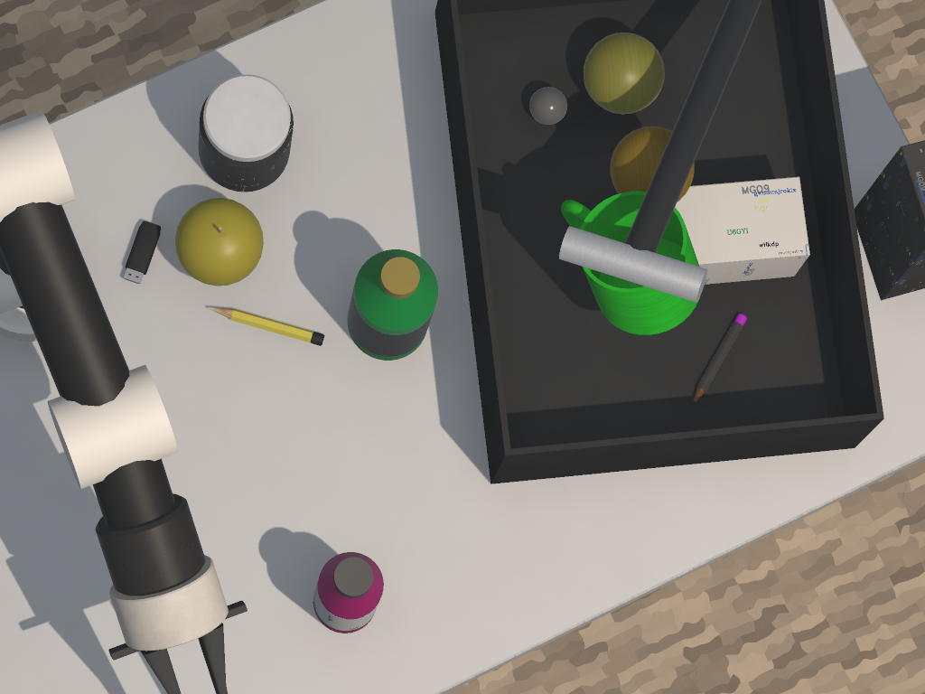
1. Say the depth of the pen seen at (719, 356). Give it in feet. No need to be exact.
Approx. 9 feet.
2. Quick sanity check: the hammer seen at (669, 177) more than 6 feet out from the camera? Answer yes or no.
Yes.
3. Which is further off, pixel (212, 39) or the ball seen at (548, 106)?
Pixel (212, 39).
4. How far back from the lens is pixel (880, 179) (feet)? No need to be exact.
Approx. 9 feet.
5. Pixel (871, 351) and pixel (902, 662): which one is nearer to the camera?
Pixel (871, 351).
